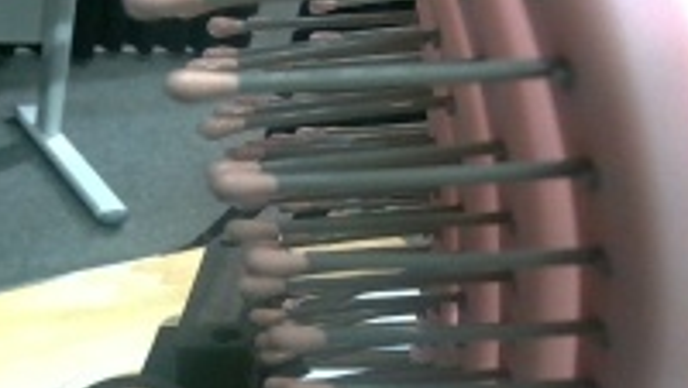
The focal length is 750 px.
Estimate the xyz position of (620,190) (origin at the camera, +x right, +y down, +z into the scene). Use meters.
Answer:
(0.020, 0.000, 0.054)

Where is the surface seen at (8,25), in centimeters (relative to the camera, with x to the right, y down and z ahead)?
(-72.8, -36.4, 162.2)

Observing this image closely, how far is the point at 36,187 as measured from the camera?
1625 mm

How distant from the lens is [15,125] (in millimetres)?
1823

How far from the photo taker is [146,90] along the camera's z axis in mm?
2221

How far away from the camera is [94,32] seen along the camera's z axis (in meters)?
2.21

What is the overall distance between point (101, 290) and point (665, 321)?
1.534ft

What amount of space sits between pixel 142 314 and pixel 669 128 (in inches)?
17.88

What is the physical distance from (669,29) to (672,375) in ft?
0.08

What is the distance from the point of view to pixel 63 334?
0.43 m

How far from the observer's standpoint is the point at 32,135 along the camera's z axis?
5.778 feet

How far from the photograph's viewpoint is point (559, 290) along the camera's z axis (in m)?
0.06

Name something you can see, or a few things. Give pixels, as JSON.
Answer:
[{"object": "bristles", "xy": [390, 176]}]

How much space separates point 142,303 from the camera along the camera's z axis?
482 millimetres
